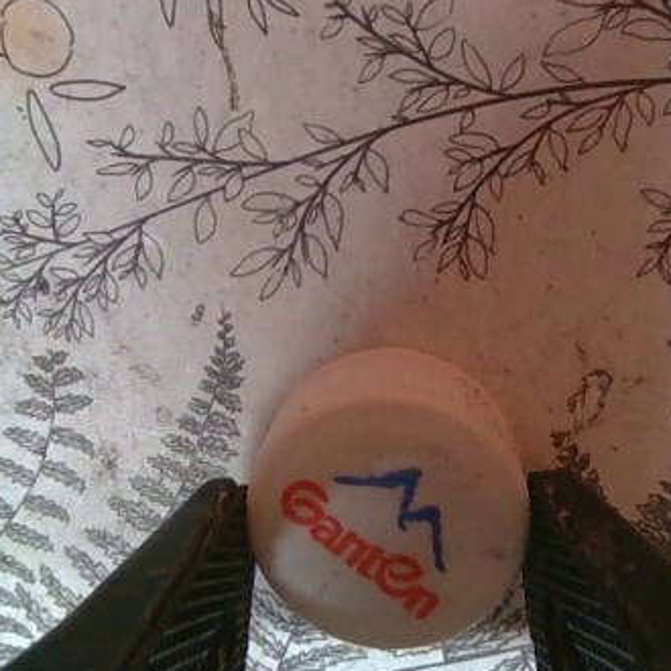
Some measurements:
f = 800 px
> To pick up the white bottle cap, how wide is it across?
31 mm
